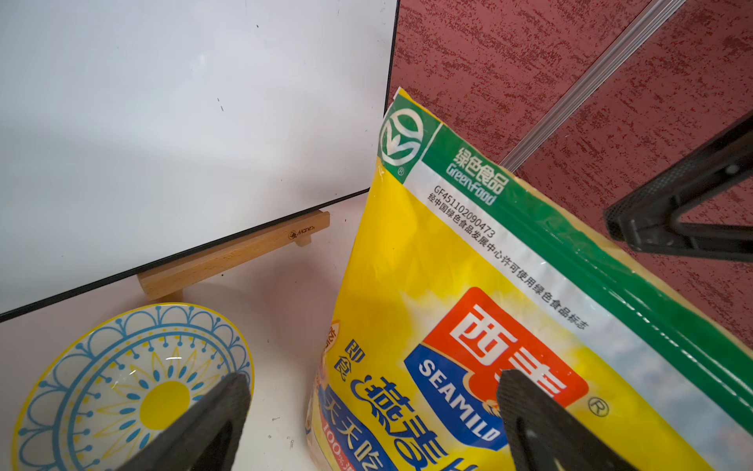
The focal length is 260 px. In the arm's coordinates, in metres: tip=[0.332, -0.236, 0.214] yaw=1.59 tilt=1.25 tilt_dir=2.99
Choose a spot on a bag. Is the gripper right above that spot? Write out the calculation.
Bag: pixel (484, 287)
Going straight down, the gripper lands at: (267, 446)
Offset right in the picture ≈ 0.065 m
Offset up in the picture ≈ 0.051 m
Picture right, in the arm's axes = (cos(yaw), sin(yaw)) = (cos(1.59), sin(1.59)) = (-0.019, 1.000)
Picture up, in the arm's axes = (-sin(yaw), cos(yaw)) = (-1.000, -0.019)
Move = offset right · picture right + offset up · picture up = 0.065 · (-0.019, 1.000) + 0.051 · (-1.000, -0.019) = (-0.052, 0.064) m
Goal = tip + move = (0.332, -0.236) + (-0.052, 0.064) = (0.280, -0.172) m
Distance to move = √((-0.052)² + 0.064²) = 0.082 m
Lined up (within 0.02 m)? 0.082 ≥ 0.02, so no
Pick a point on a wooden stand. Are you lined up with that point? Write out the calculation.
Wooden stand: pixel (163, 282)
Going straight down, the gripper lands at: (267, 446)
Offset right in the picture ≈ -0.117 m
Offset up in the picture ≈ 0.090 m
Picture right, in the arm's axes = (cos(yaw), sin(yaw)) = (cos(1.59), sin(1.59)) = (-0.019, 1.000)
Picture up, in the arm's axes = (-sin(yaw), cos(yaw)) = (-1.000, -0.019)
Move = offset right · picture right + offset up · picture up = -0.117 · (-0.019, 1.000) + 0.090 · (-1.000, -0.019) = (-0.088, -0.119) m
Goal = tip + move = (0.332, -0.236) + (-0.088, -0.119) = (0.244, -0.355) m
Distance to move = √((-0.088)² + (-0.119)²) = 0.148 m
Lined up (within 0.02 m)? 0.148 ≥ 0.02, so no
